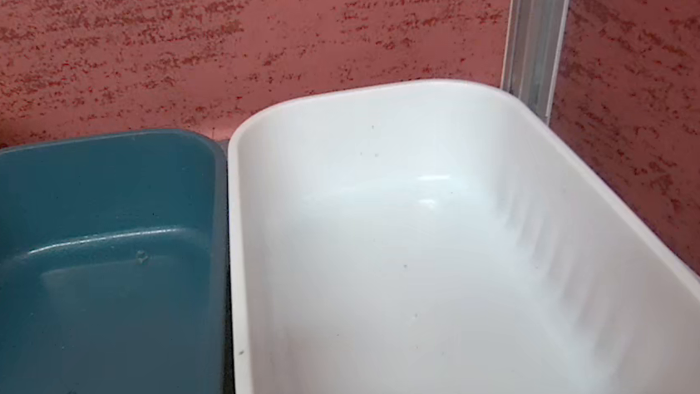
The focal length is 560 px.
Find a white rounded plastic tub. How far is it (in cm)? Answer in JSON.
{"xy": [491, 365], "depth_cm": 25.4}
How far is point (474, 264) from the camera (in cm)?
30.6
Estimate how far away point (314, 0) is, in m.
0.44
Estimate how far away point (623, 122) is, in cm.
41.1
